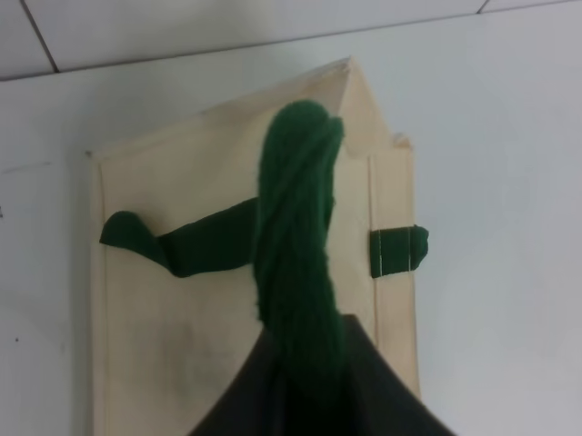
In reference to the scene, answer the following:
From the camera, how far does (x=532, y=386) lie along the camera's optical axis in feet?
1.574

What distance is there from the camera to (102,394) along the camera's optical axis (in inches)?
16.57

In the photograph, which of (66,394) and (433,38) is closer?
(66,394)

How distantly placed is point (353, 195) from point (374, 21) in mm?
172

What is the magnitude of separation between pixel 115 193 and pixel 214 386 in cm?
17.2

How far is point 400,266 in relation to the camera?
1.548ft

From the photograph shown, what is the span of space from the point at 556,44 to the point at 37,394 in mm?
563

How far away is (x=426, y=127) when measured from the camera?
20.12 inches

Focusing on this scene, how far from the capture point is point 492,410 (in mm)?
470

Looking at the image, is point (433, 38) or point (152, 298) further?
point (433, 38)

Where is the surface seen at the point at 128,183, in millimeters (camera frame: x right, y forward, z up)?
(-135, 447, 31)

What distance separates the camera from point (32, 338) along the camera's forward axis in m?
0.421

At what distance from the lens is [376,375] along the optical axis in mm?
94

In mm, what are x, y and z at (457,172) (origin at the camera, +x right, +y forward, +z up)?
(148, 508, 45)

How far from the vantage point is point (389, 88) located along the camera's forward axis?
1.681 feet

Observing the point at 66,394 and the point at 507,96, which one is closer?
the point at 66,394

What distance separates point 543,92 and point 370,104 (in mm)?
181
